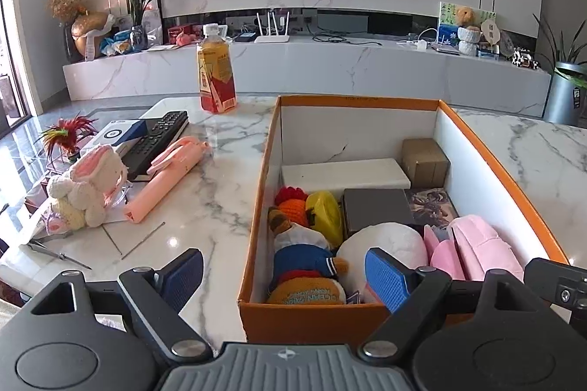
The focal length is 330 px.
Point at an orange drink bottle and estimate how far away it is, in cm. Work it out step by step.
Location: (215, 70)
Edge pixels: (198, 71), (232, 67)
Apparent size = sqrt((232 - 198)**2 + (71 - 67)**2) = 34 px
Physical size ~ 6.7 cm
Depth = focal length * physical size / apparent size = 330 * 6.7 / 34 = 65.0 cm
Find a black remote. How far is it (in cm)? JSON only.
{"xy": [155, 142], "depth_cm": 49.7}
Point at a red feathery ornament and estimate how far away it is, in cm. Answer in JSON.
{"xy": [66, 137], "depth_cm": 61.4}
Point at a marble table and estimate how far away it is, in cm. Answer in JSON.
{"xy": [215, 190], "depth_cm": 43.1}
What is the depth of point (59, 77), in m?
2.10
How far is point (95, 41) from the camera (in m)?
1.89
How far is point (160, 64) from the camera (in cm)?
191.4
